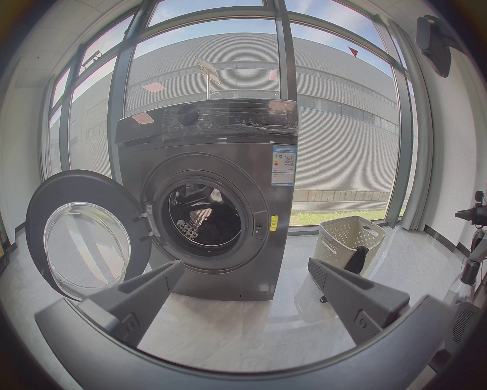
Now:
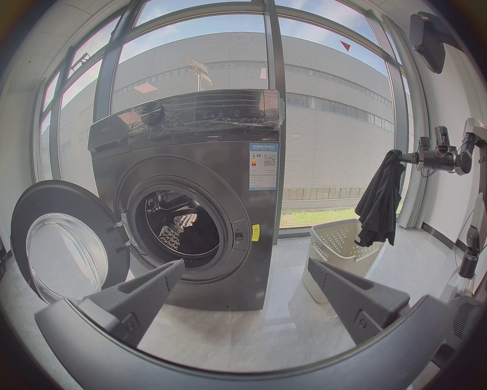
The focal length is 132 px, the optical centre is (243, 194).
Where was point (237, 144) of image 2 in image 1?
[263, 146]
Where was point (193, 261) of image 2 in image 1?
[210, 251]
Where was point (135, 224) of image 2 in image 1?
[160, 215]
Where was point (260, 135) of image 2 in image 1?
[282, 139]
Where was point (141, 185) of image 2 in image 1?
[172, 178]
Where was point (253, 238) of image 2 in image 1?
[271, 228]
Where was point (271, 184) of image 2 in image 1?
[289, 181]
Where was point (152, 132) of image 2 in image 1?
[187, 131]
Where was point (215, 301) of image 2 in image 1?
[229, 290]
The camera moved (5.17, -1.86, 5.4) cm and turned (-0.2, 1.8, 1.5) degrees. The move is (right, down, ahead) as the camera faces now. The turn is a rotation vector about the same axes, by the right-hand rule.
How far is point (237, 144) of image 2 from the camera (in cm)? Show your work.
In image 1: (263, 146)
Lens distortion: small
Without the rotation = (263, 146) rotated by (0.2, -1.8, -1.5) degrees = (258, 145)
Shift in x = 258 - 237 = 21 px
Pixels from centre = 258 - 243 = 15 px
Depth = (focal length * move right - pixels from centre * move ahead) / shift = (132 * 5.17 - 15 * 5.4) / 21 = (682.44 - 81) / 21 = 601.44 / 21 = 28.6 cm
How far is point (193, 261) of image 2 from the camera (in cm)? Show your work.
In image 1: (210, 251)
Lens distortion: too large to triangulate
Depth ≈ 45.5 cm
